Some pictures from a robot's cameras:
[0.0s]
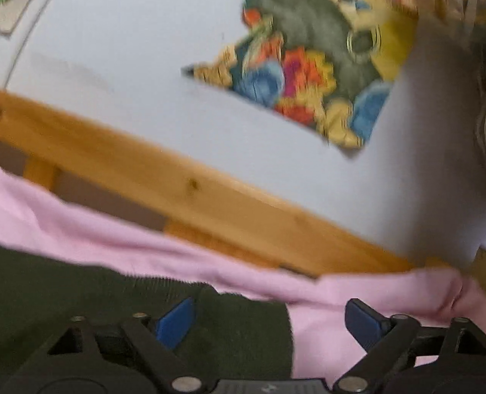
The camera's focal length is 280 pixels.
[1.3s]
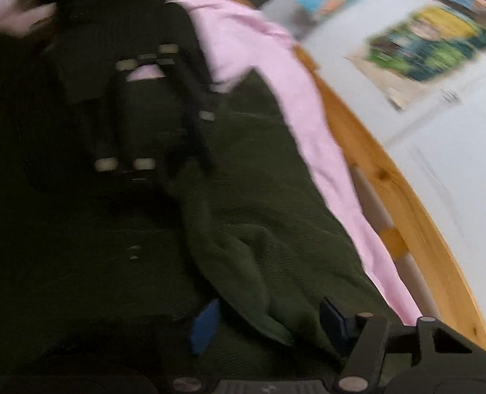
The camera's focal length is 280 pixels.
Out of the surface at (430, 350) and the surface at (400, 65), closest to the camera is the surface at (430, 350).
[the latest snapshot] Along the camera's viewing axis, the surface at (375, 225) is eighteen inches out.
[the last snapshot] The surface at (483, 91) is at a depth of fifteen inches.
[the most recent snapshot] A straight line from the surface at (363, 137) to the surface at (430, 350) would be nineteen inches long.
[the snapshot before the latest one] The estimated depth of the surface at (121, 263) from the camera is ten inches.
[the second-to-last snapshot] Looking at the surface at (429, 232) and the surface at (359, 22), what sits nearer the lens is the surface at (359, 22).
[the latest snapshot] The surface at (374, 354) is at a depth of two inches.
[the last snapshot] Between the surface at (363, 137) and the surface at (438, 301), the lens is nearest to the surface at (438, 301).
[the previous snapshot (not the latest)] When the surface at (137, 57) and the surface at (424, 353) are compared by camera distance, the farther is the surface at (137, 57).
